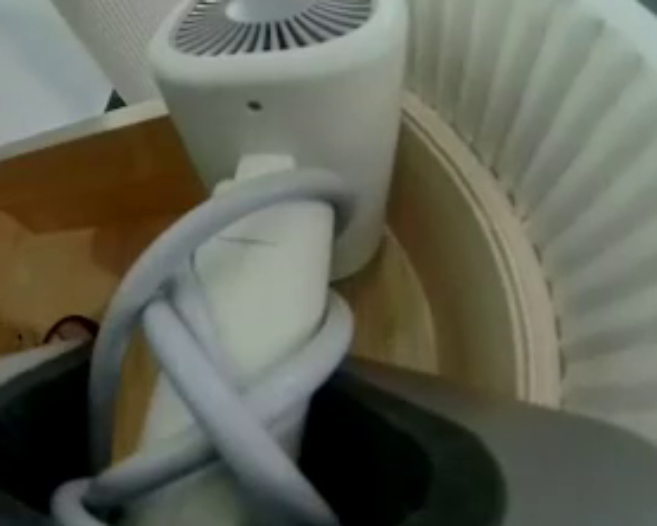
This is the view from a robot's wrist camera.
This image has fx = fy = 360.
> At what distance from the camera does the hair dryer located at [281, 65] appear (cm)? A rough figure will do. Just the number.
6
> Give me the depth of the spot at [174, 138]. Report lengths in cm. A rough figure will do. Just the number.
16
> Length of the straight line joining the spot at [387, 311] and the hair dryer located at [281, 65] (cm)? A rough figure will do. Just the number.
17
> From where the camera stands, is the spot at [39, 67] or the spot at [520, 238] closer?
spot at [520, 238]
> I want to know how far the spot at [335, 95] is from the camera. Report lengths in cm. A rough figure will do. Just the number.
7
